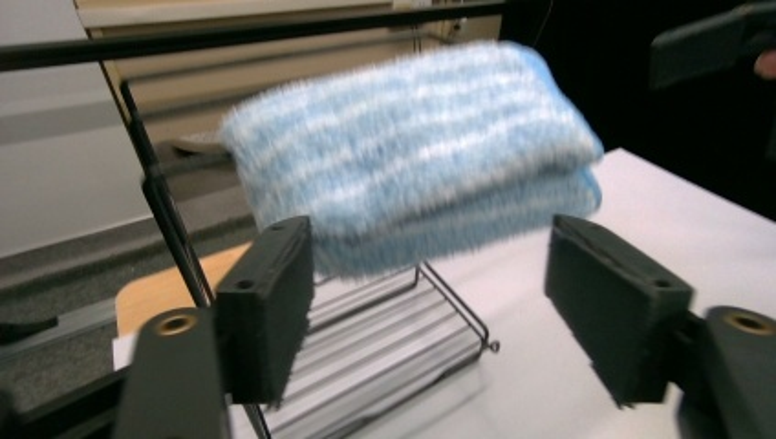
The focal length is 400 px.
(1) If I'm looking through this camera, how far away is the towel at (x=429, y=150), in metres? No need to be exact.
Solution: 0.14 metres
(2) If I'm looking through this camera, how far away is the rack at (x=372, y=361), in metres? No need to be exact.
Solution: 0.37 metres
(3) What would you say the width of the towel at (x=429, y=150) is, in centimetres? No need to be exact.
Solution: 8 centimetres
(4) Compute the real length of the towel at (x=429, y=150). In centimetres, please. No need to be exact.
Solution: 13 centimetres
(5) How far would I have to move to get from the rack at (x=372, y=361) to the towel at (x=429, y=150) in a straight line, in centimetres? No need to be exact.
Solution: 28 centimetres
